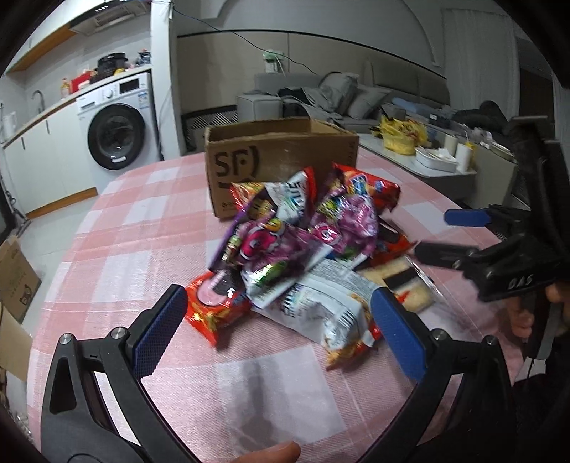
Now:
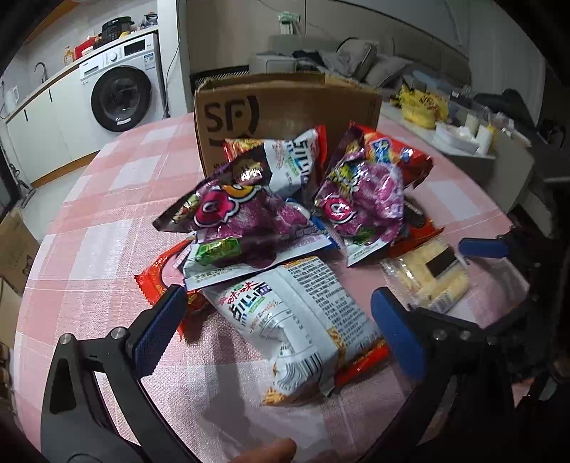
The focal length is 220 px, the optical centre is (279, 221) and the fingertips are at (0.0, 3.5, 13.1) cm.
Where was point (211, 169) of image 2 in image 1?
[220, 207]
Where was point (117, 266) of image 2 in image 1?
[141, 290]
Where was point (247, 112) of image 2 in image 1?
[250, 160]
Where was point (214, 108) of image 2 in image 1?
[223, 157]
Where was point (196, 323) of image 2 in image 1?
[225, 335]
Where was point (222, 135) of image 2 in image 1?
[229, 178]
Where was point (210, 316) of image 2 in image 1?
[237, 328]
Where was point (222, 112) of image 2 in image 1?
[229, 159]
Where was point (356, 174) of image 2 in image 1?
[339, 205]
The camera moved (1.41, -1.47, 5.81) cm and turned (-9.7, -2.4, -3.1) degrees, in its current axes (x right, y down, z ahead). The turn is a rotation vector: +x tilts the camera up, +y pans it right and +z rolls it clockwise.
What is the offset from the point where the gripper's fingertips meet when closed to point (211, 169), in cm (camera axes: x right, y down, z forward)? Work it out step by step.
In image 1: (220, 207)
Lens distortion: too large to triangulate
Estimated depth ≈ 28.2 cm
Right of the camera ≈ -9.2 cm
Down from the camera ≈ -7.1 cm
From the fingertips = (right, down, depth) − fingertips = (-9.2, -7.1, 28.2) − (0.0, 3.5, 13.1) = (-9.2, -10.6, 15.1) cm
If I closed now, would that point be between the fingertips? no
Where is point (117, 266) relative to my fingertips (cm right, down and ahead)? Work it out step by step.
In image 1: (141, 290)
Lens distortion: too large to triangulate
Estimated depth ≈ 20.6 cm
Right of the camera ≈ -19.5 cm
Down from the camera ≈ 5.4 cm
From the fingertips = (right, down, depth) − fingertips = (-19.5, 5.4, 20.6) − (0.0, 3.5, 13.1) = (-19.5, 1.9, 7.5) cm
If I closed now, would that point be between the fingertips? no
